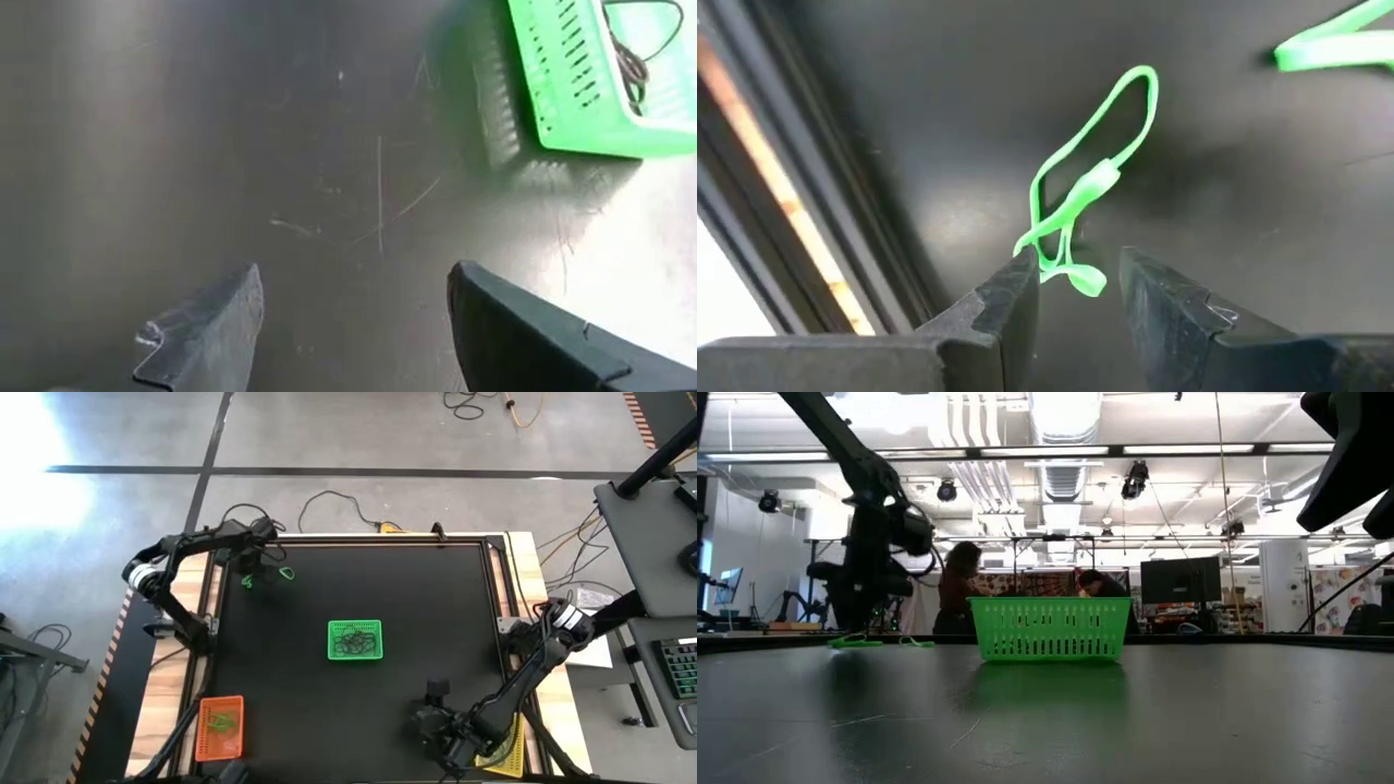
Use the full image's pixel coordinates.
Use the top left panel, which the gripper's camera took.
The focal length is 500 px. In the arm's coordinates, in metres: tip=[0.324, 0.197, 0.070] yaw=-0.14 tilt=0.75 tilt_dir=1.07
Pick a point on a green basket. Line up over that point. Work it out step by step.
Green basket: at (633, 34)
Where the gripper would land: (277, 326)
Error right in the image ≈ 0.215 m
Error up in the image ≈ 0.178 m
Image right, in the arm's axes = (cos(yaw), sin(yaw)) = (cos(-0.14), sin(-0.14)) = (0.990, -0.140)
Image up, in the arm's axes = (-sin(yaw), cos(yaw)) = (0.140, 0.990)
Move = error right · image right + error up · image up = 0.215 · (0.990, -0.140) + 0.178 · (0.140, 0.990) = (0.238, 0.146) m
Target = tip + move = (0.324, 0.197) + (0.238, 0.146) = (0.562, 0.343) m
Length of the move = √(0.238² + 0.146²) = 0.279 m
Lined up already (within 0.02 m)? 0.279 ≥ 0.02, so no
